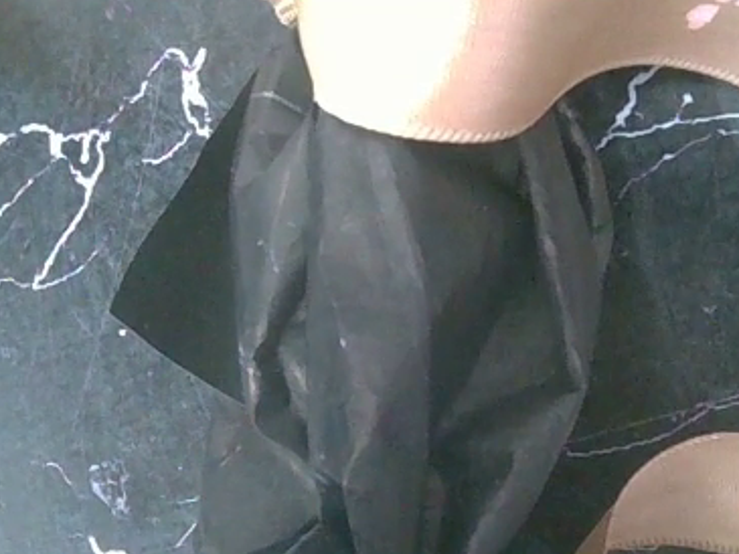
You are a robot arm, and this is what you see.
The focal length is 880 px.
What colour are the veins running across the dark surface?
The veins are white.
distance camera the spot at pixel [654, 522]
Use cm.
About 12.8cm
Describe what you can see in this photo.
A crumpled, thin black sheet or bag lies on a dark surface with a pale marble-like pattern. A smooth tan piece with a stitched-looking edge covers part of it at the top, and another tan piece shows in the bottom right corner.
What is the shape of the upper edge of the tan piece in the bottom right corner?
Rounded, like an arc
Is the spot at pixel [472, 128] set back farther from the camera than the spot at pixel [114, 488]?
No
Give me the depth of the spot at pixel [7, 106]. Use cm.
About 19.6cm
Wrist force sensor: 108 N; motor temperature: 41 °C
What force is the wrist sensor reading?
The wrist force sensor reads 108 N.
